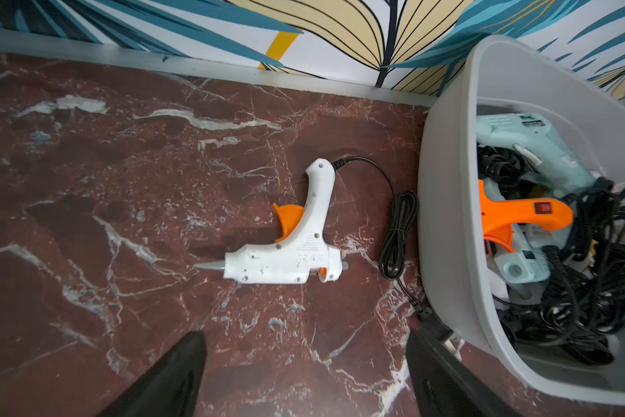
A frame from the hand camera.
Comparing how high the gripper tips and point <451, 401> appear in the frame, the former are higher.
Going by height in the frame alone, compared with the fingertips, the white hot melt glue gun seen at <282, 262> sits higher.
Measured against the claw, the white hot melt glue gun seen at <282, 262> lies left.
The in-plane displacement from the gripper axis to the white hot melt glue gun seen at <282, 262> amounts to 2 cm to the left and 4 cm down.
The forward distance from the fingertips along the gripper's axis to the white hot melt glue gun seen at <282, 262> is 9 cm.
